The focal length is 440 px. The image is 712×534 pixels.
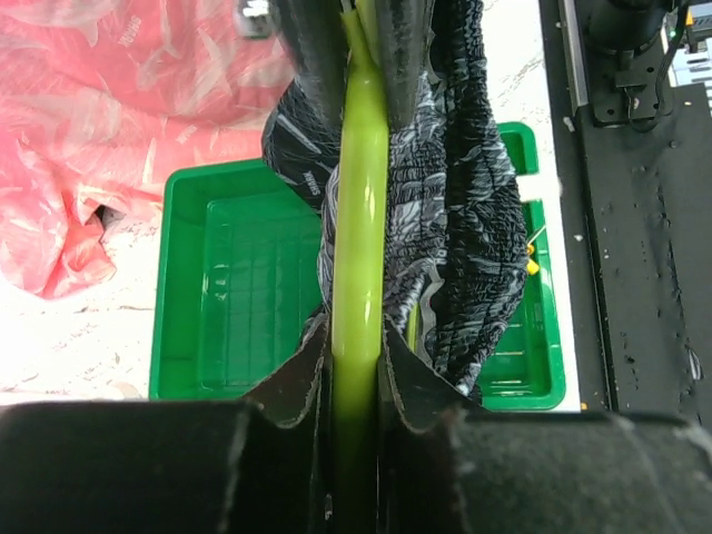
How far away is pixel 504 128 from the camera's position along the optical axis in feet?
1.276

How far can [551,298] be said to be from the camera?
0.349m

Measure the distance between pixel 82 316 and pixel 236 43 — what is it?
37.3 centimetres

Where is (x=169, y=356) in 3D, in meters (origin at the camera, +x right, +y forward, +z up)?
(-0.192, 0.433, -0.087)

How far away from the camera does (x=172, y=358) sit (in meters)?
0.437

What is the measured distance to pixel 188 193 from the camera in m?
0.478

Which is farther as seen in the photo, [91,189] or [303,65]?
[91,189]

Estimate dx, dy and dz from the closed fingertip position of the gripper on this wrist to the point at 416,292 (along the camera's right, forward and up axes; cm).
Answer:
(2.4, 3.1, 0.9)

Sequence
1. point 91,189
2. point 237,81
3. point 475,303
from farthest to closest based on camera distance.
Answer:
point 91,189 → point 237,81 → point 475,303

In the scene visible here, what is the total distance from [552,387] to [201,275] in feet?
1.226

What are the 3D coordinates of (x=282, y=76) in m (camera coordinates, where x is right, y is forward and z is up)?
(-0.081, 0.437, 0.194)

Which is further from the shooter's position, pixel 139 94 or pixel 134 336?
pixel 134 336

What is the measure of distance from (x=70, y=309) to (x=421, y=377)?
1.913 ft

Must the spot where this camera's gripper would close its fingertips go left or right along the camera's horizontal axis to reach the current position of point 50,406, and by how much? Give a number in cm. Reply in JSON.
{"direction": "left", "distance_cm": 2.4}

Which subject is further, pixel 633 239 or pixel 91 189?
pixel 91 189

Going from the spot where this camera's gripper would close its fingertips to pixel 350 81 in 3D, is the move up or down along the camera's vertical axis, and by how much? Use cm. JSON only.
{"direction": "up", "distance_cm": 6.4}

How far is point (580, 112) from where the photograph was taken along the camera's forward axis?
0.437 meters

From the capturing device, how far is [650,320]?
1.250ft

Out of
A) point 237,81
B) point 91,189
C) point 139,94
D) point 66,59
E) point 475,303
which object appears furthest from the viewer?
point 91,189

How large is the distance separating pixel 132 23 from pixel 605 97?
0.430m

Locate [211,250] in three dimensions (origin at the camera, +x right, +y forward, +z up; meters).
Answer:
(-0.173, 0.500, 0.021)

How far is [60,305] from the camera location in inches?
21.29

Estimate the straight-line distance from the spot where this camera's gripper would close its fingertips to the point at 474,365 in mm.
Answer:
65

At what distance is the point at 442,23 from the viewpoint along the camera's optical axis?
7.39 inches

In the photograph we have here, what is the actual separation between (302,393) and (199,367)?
430mm

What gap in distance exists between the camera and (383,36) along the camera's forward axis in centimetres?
8.6

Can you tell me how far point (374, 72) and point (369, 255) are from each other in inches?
1.76
